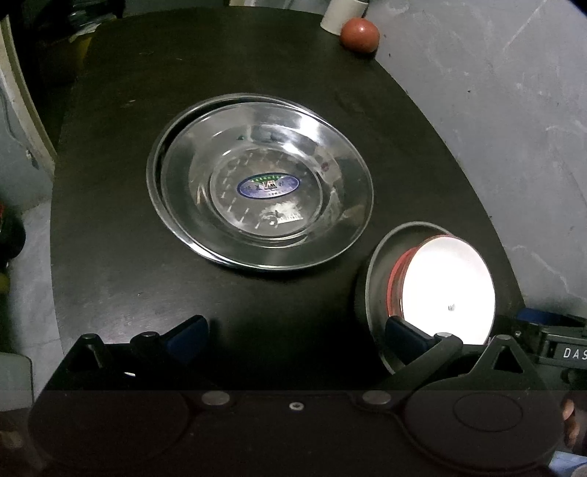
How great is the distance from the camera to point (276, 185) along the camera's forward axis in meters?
0.222

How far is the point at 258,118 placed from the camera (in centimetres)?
22.1

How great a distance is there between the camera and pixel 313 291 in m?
0.205

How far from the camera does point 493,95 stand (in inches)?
9.53

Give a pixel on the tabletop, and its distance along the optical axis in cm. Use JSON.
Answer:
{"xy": [121, 264], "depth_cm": 17.0}

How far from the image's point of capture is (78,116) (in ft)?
0.614

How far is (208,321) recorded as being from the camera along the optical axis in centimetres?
17.6

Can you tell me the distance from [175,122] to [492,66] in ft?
1.270

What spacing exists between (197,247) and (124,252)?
0.066m

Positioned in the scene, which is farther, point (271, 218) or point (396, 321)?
point (271, 218)

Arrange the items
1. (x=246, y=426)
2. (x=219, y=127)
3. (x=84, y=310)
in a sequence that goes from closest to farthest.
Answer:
(x=246, y=426) → (x=84, y=310) → (x=219, y=127)

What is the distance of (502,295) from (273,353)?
29.2cm

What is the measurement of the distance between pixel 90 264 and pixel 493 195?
45.6cm

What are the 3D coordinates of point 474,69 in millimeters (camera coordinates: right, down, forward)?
(249, -251, 249)

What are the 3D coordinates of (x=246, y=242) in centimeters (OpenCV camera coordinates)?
(-3.4, -0.7, 19.1)

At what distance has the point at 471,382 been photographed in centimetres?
5.8

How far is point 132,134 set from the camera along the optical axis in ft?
0.666

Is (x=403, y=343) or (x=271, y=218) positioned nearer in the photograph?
(x=403, y=343)
